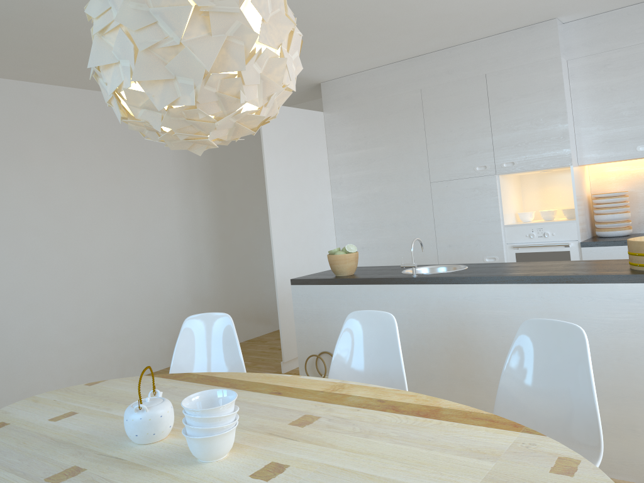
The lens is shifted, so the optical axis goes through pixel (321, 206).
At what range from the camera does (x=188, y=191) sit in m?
5.92

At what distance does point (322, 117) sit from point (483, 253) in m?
2.11

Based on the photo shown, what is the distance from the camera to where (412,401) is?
1.79 meters

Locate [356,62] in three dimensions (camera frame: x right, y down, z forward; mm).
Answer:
(311, -1306, 5055)

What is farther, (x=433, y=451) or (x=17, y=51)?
(x=17, y=51)

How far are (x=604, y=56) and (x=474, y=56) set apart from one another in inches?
39.1

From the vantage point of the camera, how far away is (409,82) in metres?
5.10

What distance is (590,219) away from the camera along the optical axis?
4.66m

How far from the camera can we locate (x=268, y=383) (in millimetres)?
2147

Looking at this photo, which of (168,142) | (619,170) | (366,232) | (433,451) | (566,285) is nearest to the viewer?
(433,451)

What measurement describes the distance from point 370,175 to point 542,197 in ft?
5.19

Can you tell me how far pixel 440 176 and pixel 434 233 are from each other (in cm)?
51

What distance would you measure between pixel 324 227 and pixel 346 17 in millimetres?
2260

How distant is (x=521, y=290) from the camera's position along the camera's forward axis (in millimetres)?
2804

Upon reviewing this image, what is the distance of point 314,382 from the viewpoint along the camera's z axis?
82.9 inches

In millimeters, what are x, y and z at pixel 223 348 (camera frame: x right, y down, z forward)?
(-507, 730, 2867)

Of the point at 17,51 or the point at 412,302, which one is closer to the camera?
the point at 412,302

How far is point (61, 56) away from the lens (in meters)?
4.09

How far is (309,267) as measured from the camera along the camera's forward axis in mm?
5283

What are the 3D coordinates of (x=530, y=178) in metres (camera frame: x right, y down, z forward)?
(1.90, -0.26, 5.06)

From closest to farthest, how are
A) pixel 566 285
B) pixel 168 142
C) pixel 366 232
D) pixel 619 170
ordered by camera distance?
pixel 168 142
pixel 566 285
pixel 619 170
pixel 366 232

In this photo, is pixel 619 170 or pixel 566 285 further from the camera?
pixel 619 170

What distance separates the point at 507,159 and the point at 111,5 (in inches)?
149
